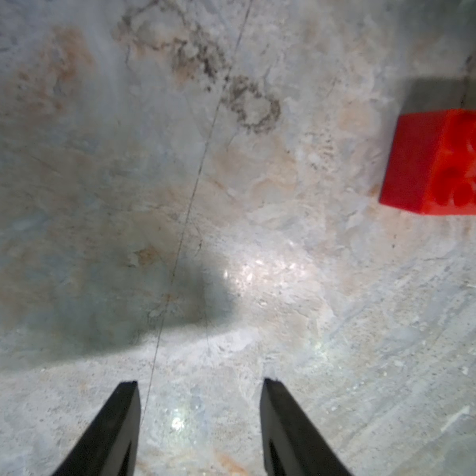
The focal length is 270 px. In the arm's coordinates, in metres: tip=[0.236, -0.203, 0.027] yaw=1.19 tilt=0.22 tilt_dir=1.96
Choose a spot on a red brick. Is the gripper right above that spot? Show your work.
Red brick: at (473, 164)
Spot straight below the gripper: (190, 349)
Error right in the picture ≈ 0.096 m
Error up in the picture ≈ 0.073 m
Picture right, in the arm's axes = (cos(yaw), sin(yaw)) = (cos(1.19), sin(1.19)) = (0.372, 0.928)
Picture up, in the arm's axes = (-sin(yaw), cos(yaw)) = (-0.928, 0.372)
Move = error right × picture right + error up × picture up = 0.096 × (0.372, 0.928) + 0.073 × (-0.928, 0.372) = (-0.032, 0.116) m
New position = tip + move = (0.236, -0.203) + (-0.032, 0.116) = (0.204, -0.087) m
Distance to move = √((-0.032)² + 0.116²) = 0.120 m
Lined up (within 0.02 m)? 0.120 ≥ 0.02, so no
